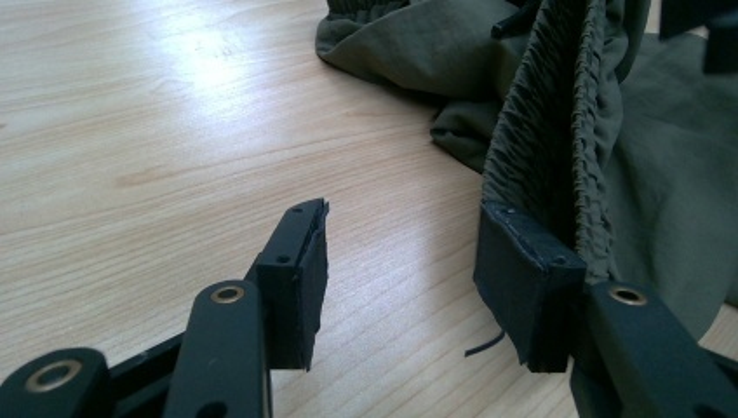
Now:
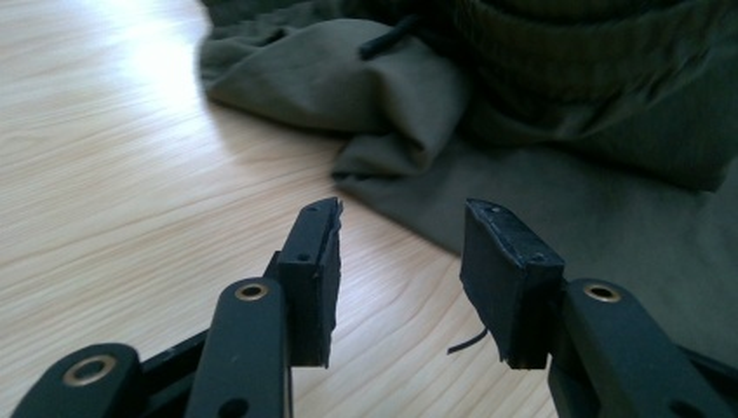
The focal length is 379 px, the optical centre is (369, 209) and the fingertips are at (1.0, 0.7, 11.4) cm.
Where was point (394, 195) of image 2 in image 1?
[485, 153]
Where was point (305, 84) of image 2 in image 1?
[427, 48]
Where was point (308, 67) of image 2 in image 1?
[433, 33]
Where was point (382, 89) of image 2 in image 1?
[500, 64]
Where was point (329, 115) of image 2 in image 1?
[443, 80]
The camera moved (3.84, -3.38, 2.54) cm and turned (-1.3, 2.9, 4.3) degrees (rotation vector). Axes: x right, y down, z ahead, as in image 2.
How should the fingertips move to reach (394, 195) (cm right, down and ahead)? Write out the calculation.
In image 1: (485, 153)
Lens distortion: small
Without the rotation = (485, 153) rotated by (1.3, -2.9, -4.3) degrees = (460, 137)
Disparity in x = 460 − 394 = 66 px
Pixels from centre = 460 − 369 = 91 px
Depth = (focal length × move right − pixels from centre × move ahead) ÷ disparity = (379 × 3.84 − 91 × 2.54) ÷ 66 = (1455.36 − 231.14) ÷ 66 = 1224.22 ÷ 66 = 18.5 cm
Right of the camera = (x − centre x) × depth ÷ focal length = (394 − 369) × 18.5 ÷ 379 = 1.2 cm
Down from the camera = (y − centre y) × depth ÷ focal length = (195 − 209) × 18.5 ÷ 379 = -0.7 cm
Offset = (right, down, depth) − fingertips = (1.2, -0.7, 18.5) − (1.0, 0.7, 11.4) = (0.2, -1.4, 7.1) cm
If I closed now, would that point be between the fingertips? no
